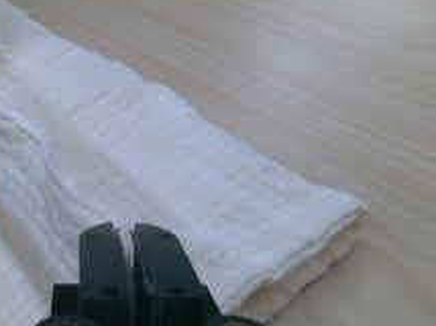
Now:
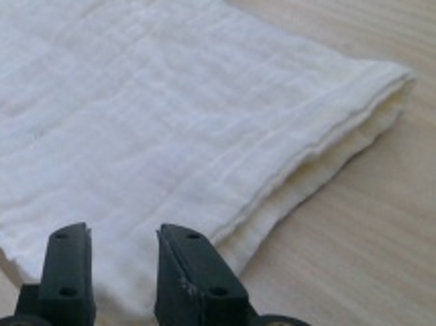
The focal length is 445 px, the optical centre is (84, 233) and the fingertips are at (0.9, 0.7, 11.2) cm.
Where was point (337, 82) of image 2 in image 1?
[297, 208]
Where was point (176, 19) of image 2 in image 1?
[151, 128]
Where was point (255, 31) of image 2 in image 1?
[224, 148]
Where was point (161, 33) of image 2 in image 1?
[137, 141]
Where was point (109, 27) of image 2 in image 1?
[89, 131]
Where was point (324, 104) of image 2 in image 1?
[284, 230]
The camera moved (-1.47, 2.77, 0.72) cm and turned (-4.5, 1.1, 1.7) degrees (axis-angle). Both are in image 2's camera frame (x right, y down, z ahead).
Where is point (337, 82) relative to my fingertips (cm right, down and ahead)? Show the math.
In image 1: (297, 208)
Lens distortion: small
With the camera's turn undone = (297, 208) rotated by (4.5, -1.1, -1.7) degrees = (287, 167)
Parallax in y = 167 - 82 = 85 px
Pixels from centre = 167 - 233 = -66 px
Depth = (focal length × move down - pixels from centre × move ahead) / parallax = (445 × 2.77 - (-66) × 0.72) / 85 = (1232.65 - (-47.52)) / 85 = 1280.17 / 85 = 15.1 cm
Right of the camera = (x - centre x) × depth / focal length = (337 - 84) × 15.1 / 445 = 8.6 cm
Down from the camera = (y - centre y) × depth / focal length = (82 - 233) × 15.1 / 445 = -5.1 cm
Offset = (right, down, depth) - fingertips = (8.6, -5.1, 15.1) - (0.9, 0.7, 11.2) = (7.7, -5.8, 3.9) cm
Is that point where the fingertips would close? no
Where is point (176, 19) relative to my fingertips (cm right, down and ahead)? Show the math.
In image 1: (151, 128)
Lens distortion: small
With the camera's turn undone = (151, 128) rotated by (4.5, -1.1, -1.7) degrees = (140, 89)
Parallax in y = 89 - 19 = 70 px
Pixels from centre = 89 - 233 = -144 px
Depth = (focal length × move down - pixels from centre × move ahead) / parallax = (445 × 2.77 - (-144) × 0.72) / 70 = (1232.65 - (-103.68)) / 70 = 1336.33 / 70 = 19.1 cm
Right of the camera = (x - centre x) × depth / focal length = (176 - 84) × 19.1 / 445 = 3.9 cm
Down from the camera = (y - centre y) × depth / focal length = (19 - 233) × 19.1 / 445 = -9.2 cm
Offset = (right, down, depth) - fingertips = (3.9, -9.2, 19.1) - (0.9, 0.7, 11.2) = (3.0, -9.9, 7.9) cm
Is that point where the fingertips would close? no
